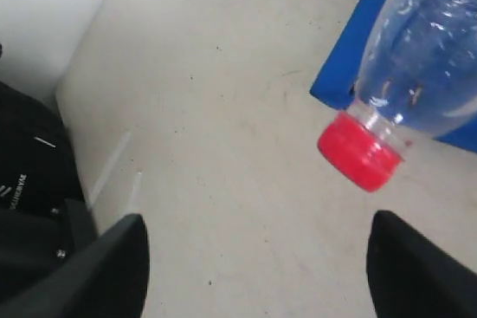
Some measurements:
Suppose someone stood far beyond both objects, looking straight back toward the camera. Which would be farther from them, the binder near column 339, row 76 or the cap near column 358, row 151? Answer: the cap
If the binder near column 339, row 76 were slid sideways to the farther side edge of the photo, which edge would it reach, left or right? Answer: left
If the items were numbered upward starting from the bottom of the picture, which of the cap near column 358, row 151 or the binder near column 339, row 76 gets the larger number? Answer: the binder
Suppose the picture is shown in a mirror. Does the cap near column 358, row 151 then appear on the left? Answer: yes
